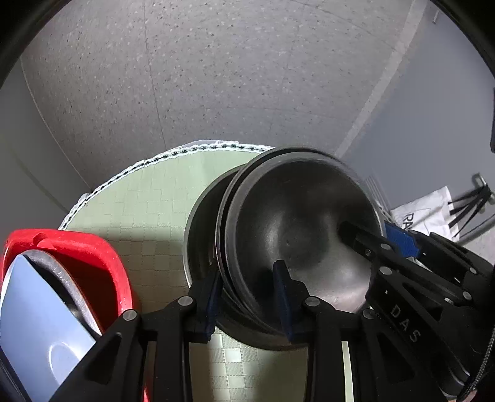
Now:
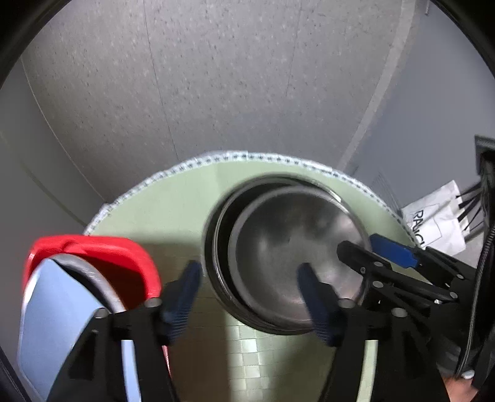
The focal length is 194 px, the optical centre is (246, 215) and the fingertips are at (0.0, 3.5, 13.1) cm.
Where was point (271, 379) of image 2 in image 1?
[257, 390]
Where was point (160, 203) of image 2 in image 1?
[140, 194]
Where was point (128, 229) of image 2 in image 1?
[105, 222]
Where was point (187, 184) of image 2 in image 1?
[170, 173]
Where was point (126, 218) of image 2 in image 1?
[104, 210]
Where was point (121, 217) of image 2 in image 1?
[98, 209]
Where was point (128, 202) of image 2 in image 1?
[106, 192]
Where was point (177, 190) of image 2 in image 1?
[159, 179]
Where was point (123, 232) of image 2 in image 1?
[100, 225]
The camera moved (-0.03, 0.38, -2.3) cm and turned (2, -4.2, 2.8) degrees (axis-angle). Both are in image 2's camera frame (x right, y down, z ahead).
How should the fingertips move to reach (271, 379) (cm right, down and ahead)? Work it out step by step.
Match in image 1: (257, 390)
Lens distortion: too large to triangulate
Depth by eye ≈ 17.4 cm
Right of the camera ≈ 3.2 cm
Down from the camera ≈ 20.6 cm
From the fingertips = (right, down, depth) − fingertips = (3.2, 20.6, 17.4) − (0.0, 3.5, 13.1) = (3.2, 17.1, 4.3) cm
Is that point where the fingertips would close? no
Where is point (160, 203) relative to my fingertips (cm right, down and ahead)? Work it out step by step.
Match in image 1: (140, 194)
Lens distortion: too large to triangulate
Depth by eye ≈ 27.9 cm
Right of the camera ≈ -13.3 cm
Down from the camera ≈ -1.8 cm
From the fingertips = (right, down, depth) − fingertips = (-13.3, -1.8, 27.9) − (0.0, 3.5, 13.1) = (-13.3, -5.3, 14.8) cm
Is that point where the fingertips would close? no
